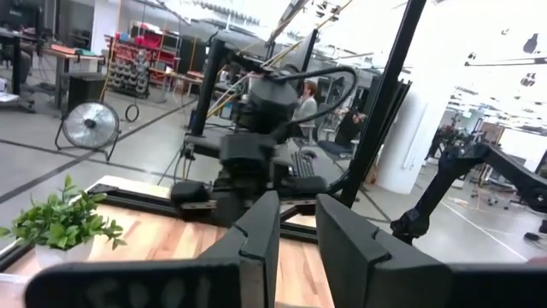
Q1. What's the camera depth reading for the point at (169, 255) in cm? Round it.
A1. 60

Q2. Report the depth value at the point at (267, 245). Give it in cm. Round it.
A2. 7

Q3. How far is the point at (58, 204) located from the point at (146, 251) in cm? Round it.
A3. 20

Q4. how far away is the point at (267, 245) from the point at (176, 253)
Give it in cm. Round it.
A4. 61

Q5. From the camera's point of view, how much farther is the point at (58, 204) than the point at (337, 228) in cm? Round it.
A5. 38

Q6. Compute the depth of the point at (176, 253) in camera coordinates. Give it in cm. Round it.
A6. 61

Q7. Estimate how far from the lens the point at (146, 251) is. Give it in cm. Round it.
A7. 59

